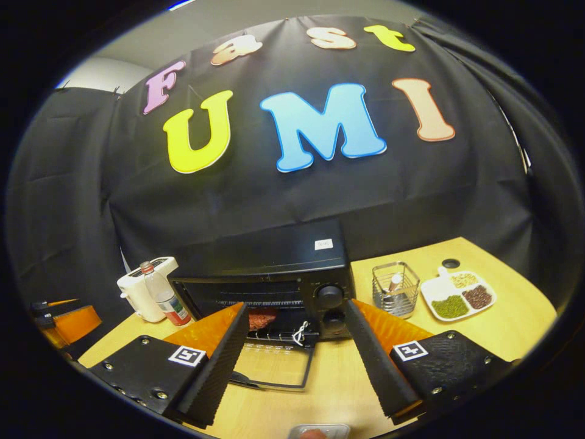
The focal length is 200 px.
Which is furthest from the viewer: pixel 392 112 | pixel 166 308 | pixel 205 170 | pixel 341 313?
pixel 205 170

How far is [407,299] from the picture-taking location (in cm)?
28.5

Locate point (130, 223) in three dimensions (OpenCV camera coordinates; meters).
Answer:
(-0.791, 0.016, 0.716)

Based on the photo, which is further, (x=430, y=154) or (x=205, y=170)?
(x=205, y=170)

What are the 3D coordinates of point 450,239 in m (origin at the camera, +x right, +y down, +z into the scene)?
(0.554, 0.077, 0.524)

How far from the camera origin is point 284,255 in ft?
0.991

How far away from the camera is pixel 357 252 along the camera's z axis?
601 millimetres

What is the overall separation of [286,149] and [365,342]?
0.588 meters

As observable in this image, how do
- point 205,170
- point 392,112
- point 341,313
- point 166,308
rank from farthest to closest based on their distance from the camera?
1. point 205,170
2. point 392,112
3. point 166,308
4. point 341,313

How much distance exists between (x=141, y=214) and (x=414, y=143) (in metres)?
1.124

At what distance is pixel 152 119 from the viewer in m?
0.613

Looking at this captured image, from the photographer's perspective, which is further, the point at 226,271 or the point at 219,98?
the point at 219,98

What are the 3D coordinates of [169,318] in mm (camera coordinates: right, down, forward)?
(-304, 275, 356)

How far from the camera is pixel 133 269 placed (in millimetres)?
746

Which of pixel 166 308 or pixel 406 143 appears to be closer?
pixel 166 308

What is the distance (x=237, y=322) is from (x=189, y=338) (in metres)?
0.037

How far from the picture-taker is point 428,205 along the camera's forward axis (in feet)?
1.709

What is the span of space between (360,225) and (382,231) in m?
0.078

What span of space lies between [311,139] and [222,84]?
449mm

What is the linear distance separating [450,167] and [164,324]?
1.039 m

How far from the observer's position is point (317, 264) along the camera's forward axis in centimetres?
25.2

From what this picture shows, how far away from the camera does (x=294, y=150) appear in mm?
569

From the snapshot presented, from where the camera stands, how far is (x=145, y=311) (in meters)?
0.388
